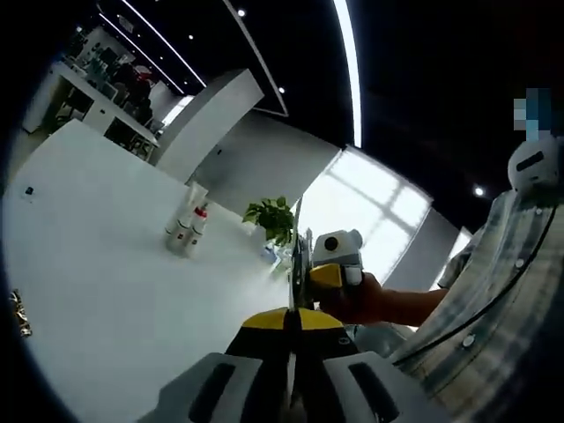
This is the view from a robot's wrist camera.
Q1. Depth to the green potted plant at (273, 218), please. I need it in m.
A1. About 1.23m

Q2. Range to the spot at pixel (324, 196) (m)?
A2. About 2.76m

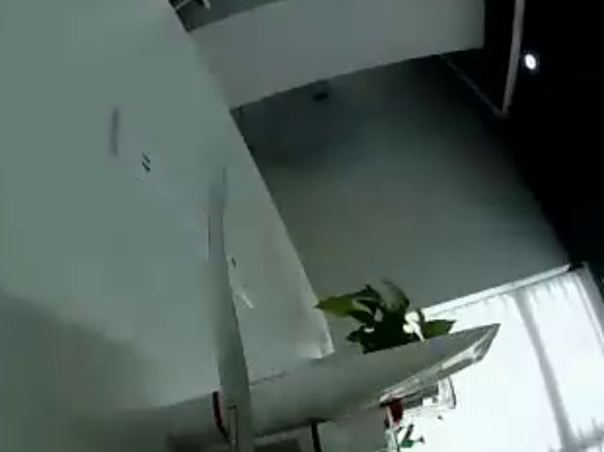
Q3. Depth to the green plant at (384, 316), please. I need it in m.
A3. About 1.02m

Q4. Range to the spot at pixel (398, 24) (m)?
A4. About 2.49m

